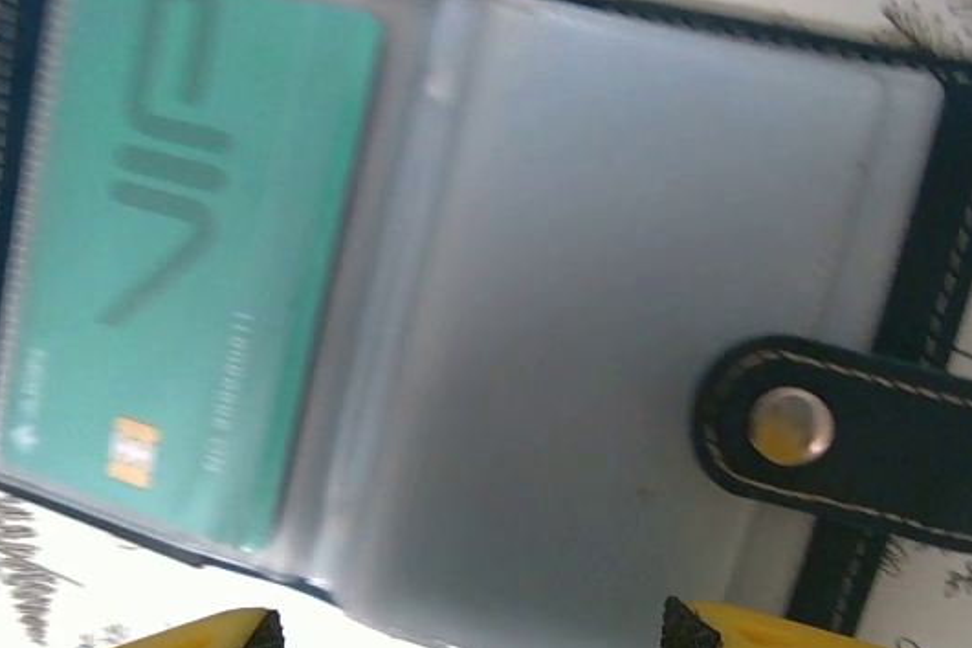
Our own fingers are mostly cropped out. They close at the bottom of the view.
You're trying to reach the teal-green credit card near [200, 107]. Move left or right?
Looks like left.
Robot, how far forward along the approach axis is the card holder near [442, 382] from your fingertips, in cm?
Roughly 3.6 centimeters.
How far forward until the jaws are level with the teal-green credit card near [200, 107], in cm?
Approximately 4.9 centimeters.
